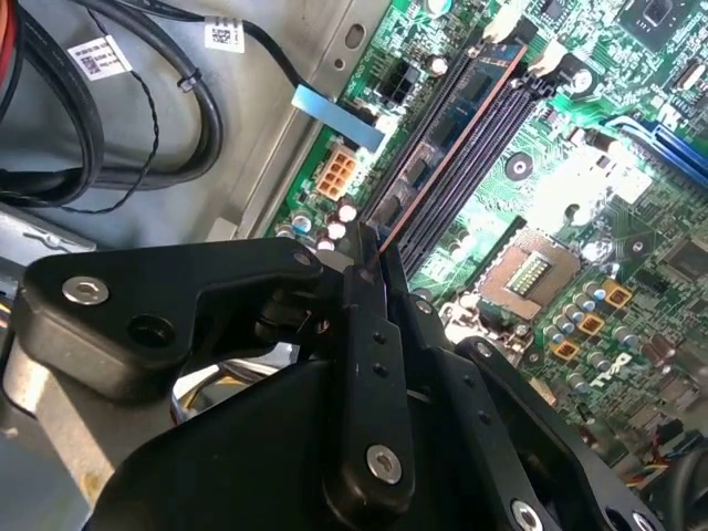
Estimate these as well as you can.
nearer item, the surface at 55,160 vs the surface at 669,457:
the surface at 55,160
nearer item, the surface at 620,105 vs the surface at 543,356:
the surface at 620,105
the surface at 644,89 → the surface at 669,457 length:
182 millimeters
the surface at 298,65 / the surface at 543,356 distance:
188 millimeters
